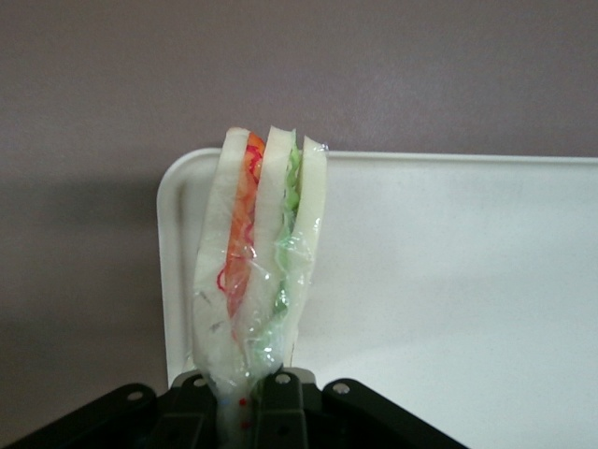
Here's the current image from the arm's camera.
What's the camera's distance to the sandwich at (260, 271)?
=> 13.0 cm
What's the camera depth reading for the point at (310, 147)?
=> 16.3 cm
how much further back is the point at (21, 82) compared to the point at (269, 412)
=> 11.7 cm
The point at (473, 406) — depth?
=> 27.3 cm
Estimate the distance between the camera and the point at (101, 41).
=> 20.9 cm
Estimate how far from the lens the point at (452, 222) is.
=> 24.5 cm
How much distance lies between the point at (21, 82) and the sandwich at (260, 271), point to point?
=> 19.7 cm
